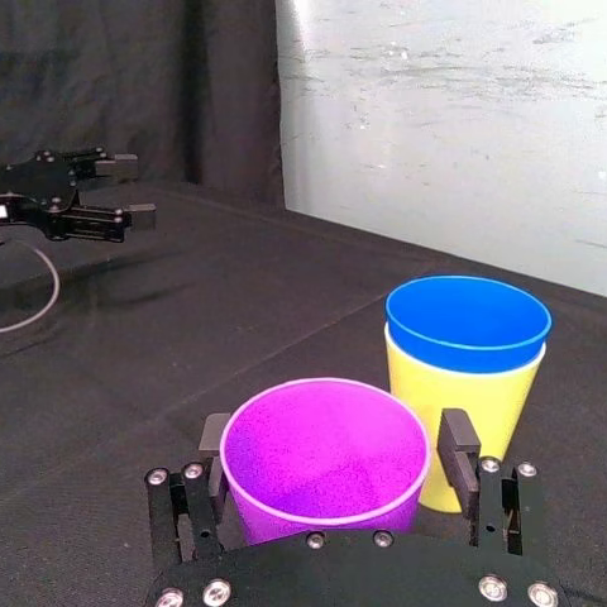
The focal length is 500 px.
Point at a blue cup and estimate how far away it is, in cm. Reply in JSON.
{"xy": [458, 323], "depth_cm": 23.4}
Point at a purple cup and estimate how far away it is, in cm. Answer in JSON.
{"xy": [326, 452], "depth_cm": 19.5}
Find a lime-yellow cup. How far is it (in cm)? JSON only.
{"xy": [492, 398], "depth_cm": 18.3}
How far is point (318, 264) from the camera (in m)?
0.493
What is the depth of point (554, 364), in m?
0.325
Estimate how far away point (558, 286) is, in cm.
42.7
